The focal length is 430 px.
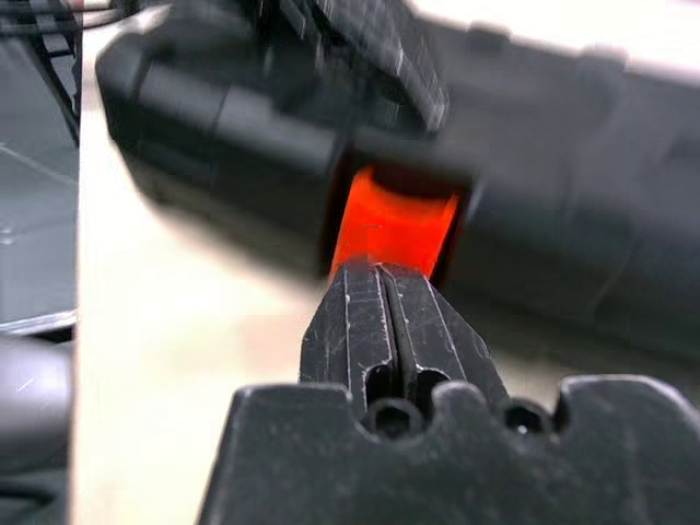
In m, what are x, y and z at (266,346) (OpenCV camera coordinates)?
(-0.027, 0.030, 0.151)

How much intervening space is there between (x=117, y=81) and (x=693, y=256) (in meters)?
0.177

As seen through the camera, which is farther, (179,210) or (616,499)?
(179,210)

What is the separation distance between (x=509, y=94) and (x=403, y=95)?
41mm

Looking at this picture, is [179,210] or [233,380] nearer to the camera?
[233,380]

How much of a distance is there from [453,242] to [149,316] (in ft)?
0.359

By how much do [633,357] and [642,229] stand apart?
1.71 inches

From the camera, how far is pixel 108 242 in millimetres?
176

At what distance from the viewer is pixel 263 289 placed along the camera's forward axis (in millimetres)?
167

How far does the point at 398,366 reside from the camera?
0.214ft

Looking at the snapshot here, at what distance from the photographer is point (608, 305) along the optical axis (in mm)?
120

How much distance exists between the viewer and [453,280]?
0.436 feet

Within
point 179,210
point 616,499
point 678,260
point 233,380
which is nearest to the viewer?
point 616,499

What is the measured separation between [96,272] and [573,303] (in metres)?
0.167

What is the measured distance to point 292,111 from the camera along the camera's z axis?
131mm

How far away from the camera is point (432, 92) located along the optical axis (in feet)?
0.424

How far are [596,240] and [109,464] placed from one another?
14.8 cm

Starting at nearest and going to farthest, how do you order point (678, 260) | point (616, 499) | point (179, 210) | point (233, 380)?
point (616, 499)
point (678, 260)
point (233, 380)
point (179, 210)

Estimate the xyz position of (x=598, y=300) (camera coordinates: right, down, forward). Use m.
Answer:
(0.071, 0.011, 0.120)

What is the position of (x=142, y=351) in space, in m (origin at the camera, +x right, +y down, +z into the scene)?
(-0.068, 0.031, 0.145)

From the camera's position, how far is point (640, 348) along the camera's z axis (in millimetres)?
128

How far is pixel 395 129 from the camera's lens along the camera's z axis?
128 millimetres

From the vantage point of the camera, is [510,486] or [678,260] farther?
[678,260]
